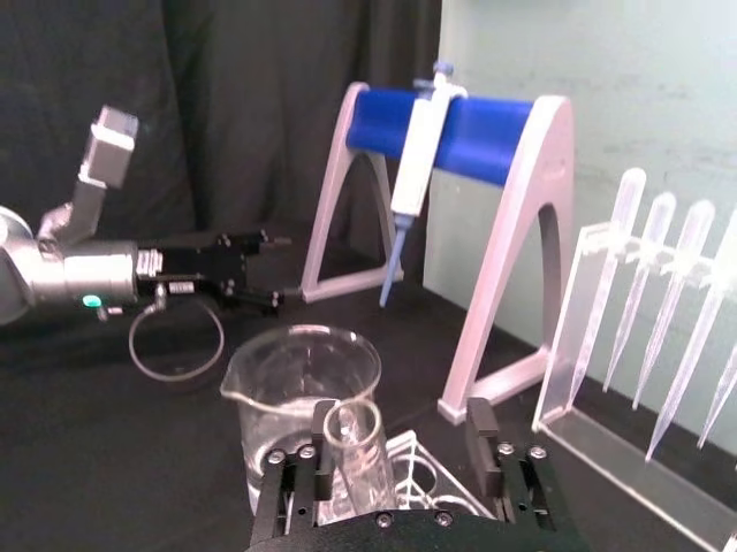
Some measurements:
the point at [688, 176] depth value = 62 cm.
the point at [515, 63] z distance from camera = 80 cm.
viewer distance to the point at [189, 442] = 38 cm.
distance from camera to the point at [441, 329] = 57 cm.
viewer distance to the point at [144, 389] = 44 cm.
